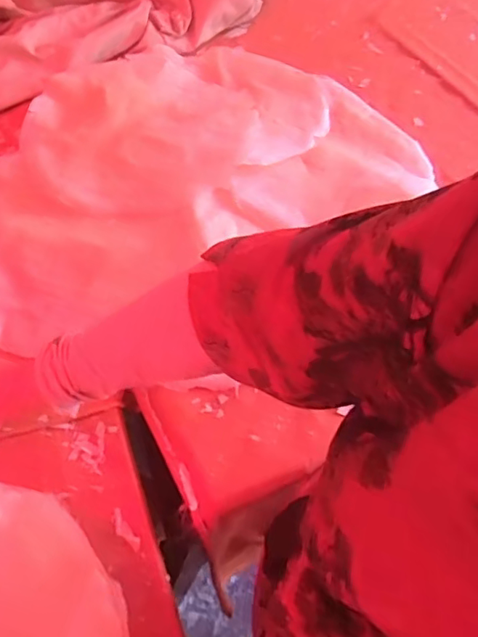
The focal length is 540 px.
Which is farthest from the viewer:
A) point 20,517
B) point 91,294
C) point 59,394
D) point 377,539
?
point 91,294

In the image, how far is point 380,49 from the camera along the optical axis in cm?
108.1

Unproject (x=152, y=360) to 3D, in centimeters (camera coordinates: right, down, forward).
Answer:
(-7.3, 3.0, 44.2)

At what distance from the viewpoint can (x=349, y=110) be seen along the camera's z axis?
887mm

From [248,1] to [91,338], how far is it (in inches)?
33.62

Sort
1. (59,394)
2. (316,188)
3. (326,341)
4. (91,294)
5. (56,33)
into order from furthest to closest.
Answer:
(56,33) > (316,188) > (91,294) > (59,394) > (326,341)

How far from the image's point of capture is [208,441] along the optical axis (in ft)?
1.91

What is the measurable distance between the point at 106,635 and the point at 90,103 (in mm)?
677

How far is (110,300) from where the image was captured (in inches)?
24.52

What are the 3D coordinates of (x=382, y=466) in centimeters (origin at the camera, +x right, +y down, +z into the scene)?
(6.1, 6.3, 27.4)

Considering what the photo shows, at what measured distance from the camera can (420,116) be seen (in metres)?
0.97

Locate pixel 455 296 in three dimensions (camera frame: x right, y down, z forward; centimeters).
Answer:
(9.1, -1.3, 25.5)

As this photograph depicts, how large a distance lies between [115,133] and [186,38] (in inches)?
13.41

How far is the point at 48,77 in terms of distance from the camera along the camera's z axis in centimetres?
81.8

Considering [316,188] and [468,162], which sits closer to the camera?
[316,188]

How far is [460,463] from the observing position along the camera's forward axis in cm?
23.0

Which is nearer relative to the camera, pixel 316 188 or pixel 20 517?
pixel 20 517

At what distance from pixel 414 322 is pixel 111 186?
0.53 meters

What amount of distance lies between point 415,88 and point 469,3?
412 mm

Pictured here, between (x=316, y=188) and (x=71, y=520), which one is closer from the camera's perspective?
(x=71, y=520)

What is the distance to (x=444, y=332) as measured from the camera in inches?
10.53

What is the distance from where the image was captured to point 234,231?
0.67m

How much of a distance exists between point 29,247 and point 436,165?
62.7cm
